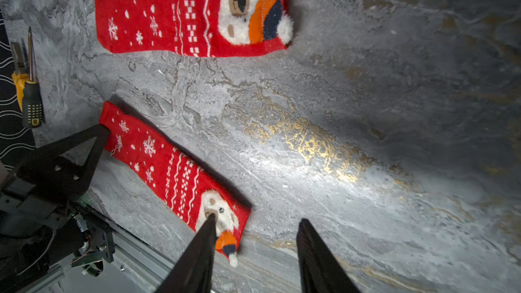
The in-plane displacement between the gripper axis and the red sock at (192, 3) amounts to 56 mm left and 98 mm up.
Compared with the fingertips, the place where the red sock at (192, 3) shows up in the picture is higher.
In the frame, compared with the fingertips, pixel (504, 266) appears lower.
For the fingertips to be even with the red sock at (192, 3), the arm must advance 119 mm.
